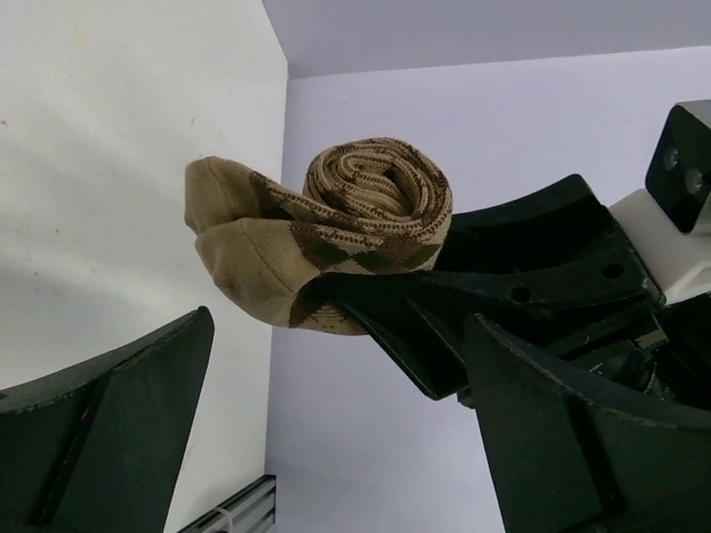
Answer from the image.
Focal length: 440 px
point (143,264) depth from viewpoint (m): 0.364
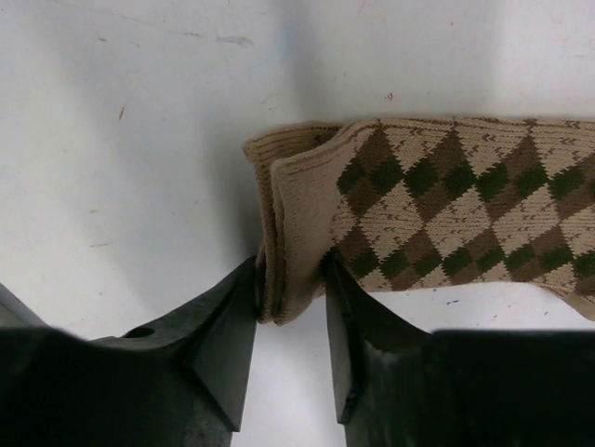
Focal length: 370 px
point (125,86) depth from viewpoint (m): 0.103
